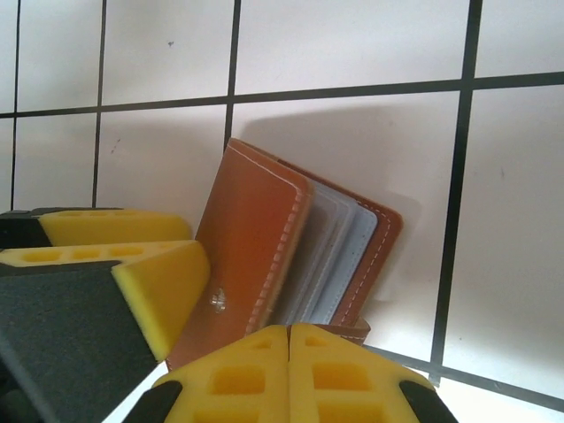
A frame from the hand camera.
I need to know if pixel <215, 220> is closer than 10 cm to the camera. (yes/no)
No.
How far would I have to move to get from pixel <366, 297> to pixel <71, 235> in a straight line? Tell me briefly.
The distance of pixel <366, 297> from pixel <71, 235> is about 122 mm.
